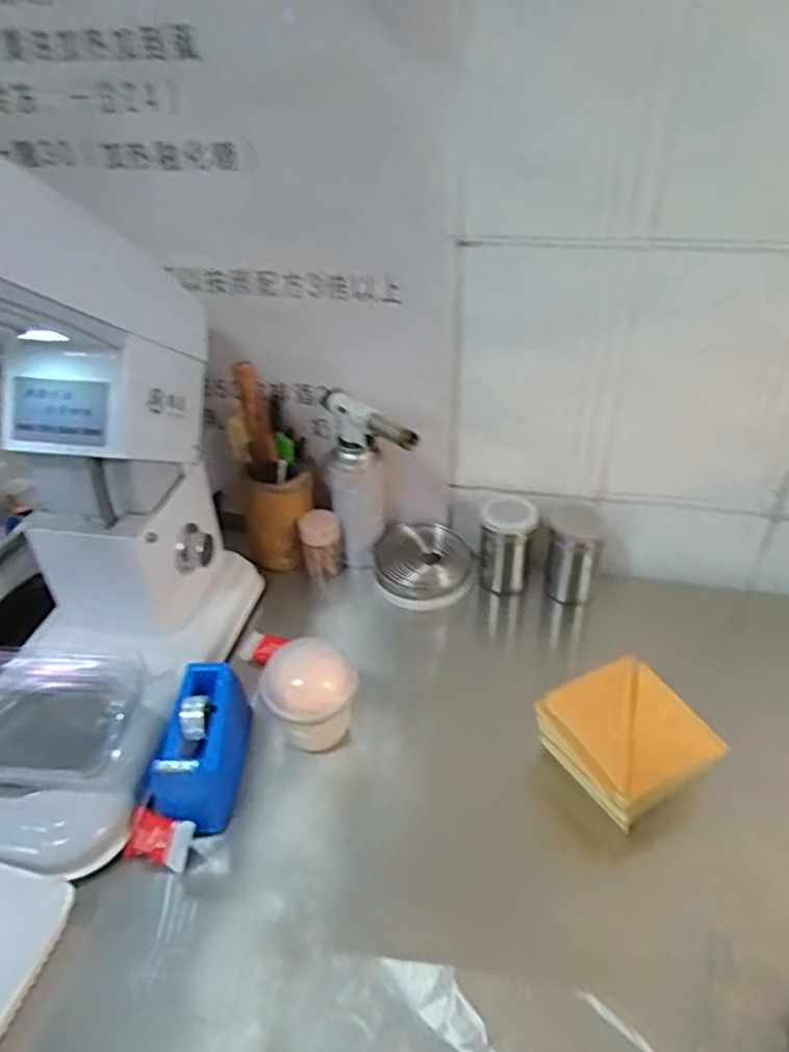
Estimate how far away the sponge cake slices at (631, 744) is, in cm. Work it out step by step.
Opposite edges: (572, 679), (676, 790)
Real size: about 14.5 cm
Apparent size = sqrt((676 - 572)^2 + (790 - 679)^2) = 152 px
Focal length: about 700 px
Depth = focal length * real size / apparent size = 700 * 14.5 / 152 = 66.8 cm
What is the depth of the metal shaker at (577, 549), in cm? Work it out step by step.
Opposite edges: (577, 504), (571, 606)
Real size: about 12.8 cm
Apparent size = sqrt((577 - 571)^2 + (606 - 504)^2) = 102 px
Depth = focal length * real size / apparent size = 700 * 12.8 / 102 = 87.8 cm
